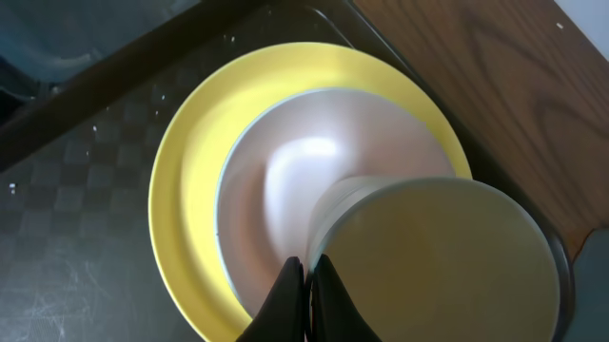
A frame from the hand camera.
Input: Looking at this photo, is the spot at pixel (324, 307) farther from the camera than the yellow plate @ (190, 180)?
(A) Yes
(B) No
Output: (B)
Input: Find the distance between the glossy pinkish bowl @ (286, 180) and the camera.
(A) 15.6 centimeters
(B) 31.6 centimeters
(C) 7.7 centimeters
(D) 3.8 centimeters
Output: (A)
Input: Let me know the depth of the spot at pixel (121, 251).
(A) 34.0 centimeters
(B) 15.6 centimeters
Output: (B)
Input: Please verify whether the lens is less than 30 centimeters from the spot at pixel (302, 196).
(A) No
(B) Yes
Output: (B)
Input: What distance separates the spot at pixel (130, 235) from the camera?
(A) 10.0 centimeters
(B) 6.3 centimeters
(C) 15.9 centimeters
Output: (C)
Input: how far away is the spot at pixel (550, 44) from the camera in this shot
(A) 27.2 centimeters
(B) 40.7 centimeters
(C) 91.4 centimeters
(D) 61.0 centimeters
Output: (A)
